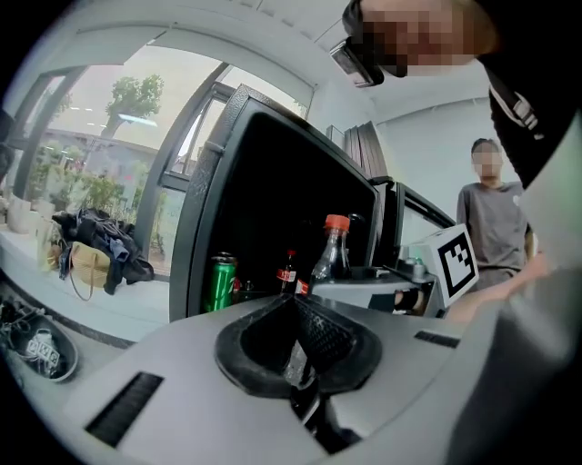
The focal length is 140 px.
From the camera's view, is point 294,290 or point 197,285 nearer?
point 197,285

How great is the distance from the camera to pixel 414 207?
0.285 metres

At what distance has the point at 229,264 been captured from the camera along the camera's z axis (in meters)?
0.261

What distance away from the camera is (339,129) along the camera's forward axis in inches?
40.01

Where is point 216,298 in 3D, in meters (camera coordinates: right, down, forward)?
(-0.145, 0.133, 0.231)

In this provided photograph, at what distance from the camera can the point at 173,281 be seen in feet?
0.354

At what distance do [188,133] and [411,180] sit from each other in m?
2.056

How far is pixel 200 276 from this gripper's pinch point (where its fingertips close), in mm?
103

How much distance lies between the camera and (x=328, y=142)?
0.208 meters

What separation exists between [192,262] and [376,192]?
0.387 metres

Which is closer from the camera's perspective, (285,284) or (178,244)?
(178,244)

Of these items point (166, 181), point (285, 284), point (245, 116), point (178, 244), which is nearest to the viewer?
point (178, 244)

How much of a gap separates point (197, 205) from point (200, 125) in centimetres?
120.6

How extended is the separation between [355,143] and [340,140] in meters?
0.139

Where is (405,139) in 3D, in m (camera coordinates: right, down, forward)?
(1.395, -1.122, 1.214)

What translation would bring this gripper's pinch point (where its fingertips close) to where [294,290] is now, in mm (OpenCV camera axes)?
(0, 134, 296)

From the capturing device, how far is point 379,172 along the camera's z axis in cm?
64.8

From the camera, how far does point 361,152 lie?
2.553 feet

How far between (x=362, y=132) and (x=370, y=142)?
146 mm

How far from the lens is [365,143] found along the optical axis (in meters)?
0.762

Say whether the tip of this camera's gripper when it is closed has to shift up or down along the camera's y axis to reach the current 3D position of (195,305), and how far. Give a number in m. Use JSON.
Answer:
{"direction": "down", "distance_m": 0.027}

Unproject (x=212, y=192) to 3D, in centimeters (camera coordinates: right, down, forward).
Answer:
(-8.0, -3.9, 12.5)

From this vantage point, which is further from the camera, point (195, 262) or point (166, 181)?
point (166, 181)

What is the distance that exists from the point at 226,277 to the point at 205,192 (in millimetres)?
186

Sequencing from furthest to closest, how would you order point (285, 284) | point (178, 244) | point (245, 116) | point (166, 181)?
point (166, 181) → point (285, 284) → point (245, 116) → point (178, 244)

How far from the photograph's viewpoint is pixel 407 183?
96.8 cm
